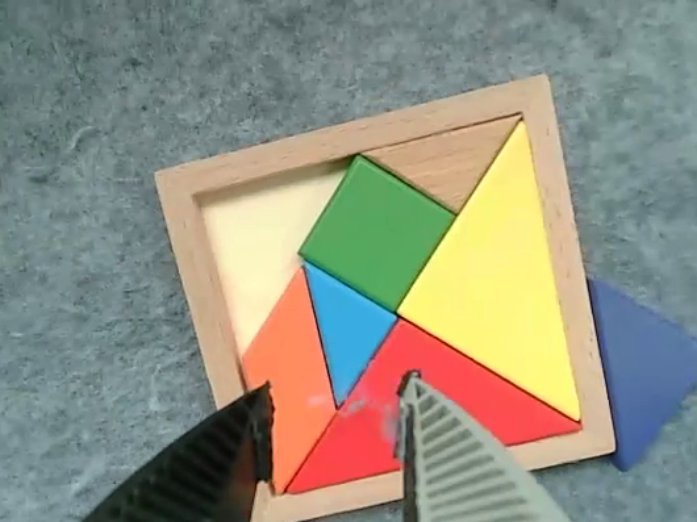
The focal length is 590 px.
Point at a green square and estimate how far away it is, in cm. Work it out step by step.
Pixel: (378, 230)
Edges: (346, 284), (407, 184)
Apparent size = sqrt((407 - 346)^2 + (284 - 184)^2) = 117 px
Real size ≈ 3.5 cm
Depth = focal length * real size / apparent size = 590 * 3.5 / 117 = 17.6 cm
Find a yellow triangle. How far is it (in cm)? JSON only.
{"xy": [495, 283], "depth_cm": 18.0}
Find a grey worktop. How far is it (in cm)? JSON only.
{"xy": [16, 328], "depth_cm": 19.7}
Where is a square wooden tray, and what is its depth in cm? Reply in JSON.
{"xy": [343, 146], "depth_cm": 17.7}
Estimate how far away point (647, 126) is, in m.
0.181
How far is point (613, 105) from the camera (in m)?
0.181
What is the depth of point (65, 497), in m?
0.204
